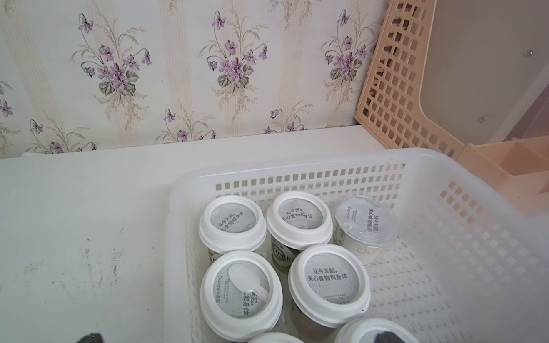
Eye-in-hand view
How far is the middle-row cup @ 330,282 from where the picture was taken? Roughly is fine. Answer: Around 25 cm
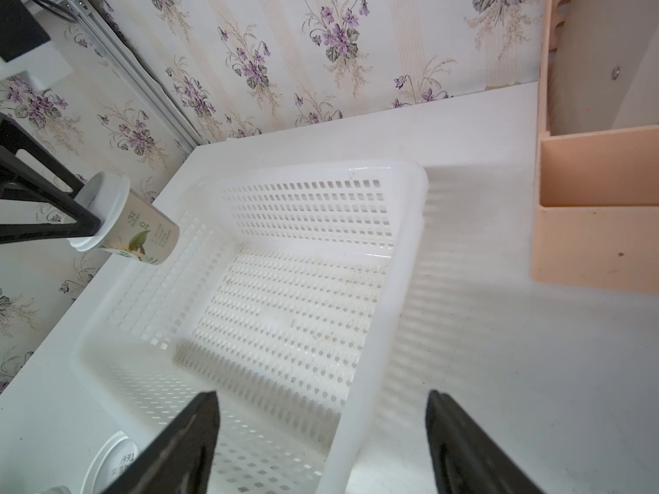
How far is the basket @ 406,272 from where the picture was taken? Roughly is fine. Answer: Around 20 cm
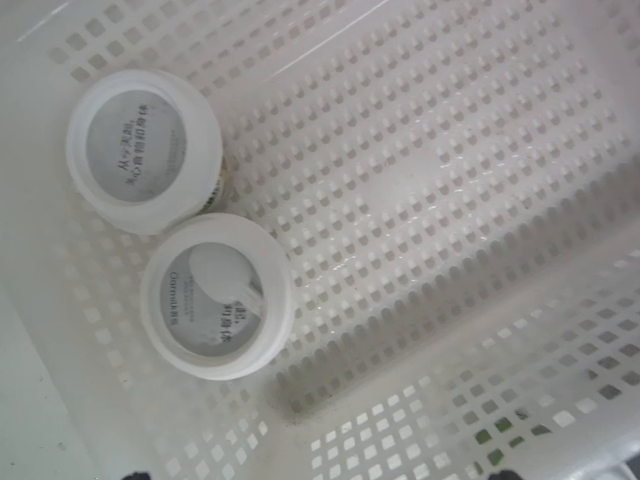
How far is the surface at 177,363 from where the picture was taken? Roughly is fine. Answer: Around 19 cm
